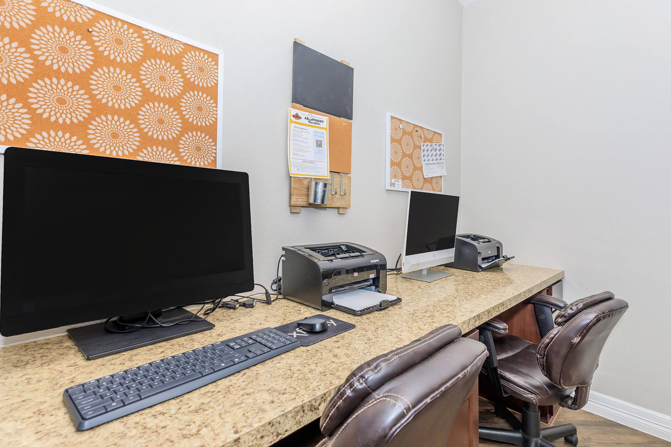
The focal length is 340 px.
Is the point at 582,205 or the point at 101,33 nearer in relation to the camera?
the point at 101,33

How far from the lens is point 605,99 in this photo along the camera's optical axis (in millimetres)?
2119

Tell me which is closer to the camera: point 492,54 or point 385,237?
point 385,237

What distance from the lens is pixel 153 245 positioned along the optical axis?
103 cm

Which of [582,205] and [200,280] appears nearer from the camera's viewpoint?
[200,280]

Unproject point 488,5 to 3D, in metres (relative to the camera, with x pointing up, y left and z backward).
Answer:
(1.74, -1.22, -2.66)

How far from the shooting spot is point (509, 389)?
1.42 metres

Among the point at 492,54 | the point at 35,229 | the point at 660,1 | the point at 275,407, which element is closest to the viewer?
the point at 275,407

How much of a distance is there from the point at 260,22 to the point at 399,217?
4.50 feet

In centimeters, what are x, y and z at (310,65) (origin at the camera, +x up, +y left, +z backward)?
(77, 12, -167)

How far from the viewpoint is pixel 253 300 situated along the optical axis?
1.38 m

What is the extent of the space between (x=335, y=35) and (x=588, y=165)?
180 centimetres

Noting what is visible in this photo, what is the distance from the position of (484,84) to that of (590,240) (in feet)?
4.63

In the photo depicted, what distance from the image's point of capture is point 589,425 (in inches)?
78.6

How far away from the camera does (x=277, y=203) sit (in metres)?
1.57

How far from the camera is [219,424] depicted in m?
0.61

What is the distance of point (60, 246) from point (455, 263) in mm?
2016

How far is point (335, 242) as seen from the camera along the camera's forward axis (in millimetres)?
1817

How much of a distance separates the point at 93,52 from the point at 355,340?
3.93 feet

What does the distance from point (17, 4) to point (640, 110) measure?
9.50 ft

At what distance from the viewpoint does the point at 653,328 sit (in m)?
1.96

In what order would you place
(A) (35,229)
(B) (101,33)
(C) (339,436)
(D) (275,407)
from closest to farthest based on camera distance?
(C) (339,436) → (D) (275,407) → (A) (35,229) → (B) (101,33)

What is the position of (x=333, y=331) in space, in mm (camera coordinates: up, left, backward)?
(-334, 4, -1074)
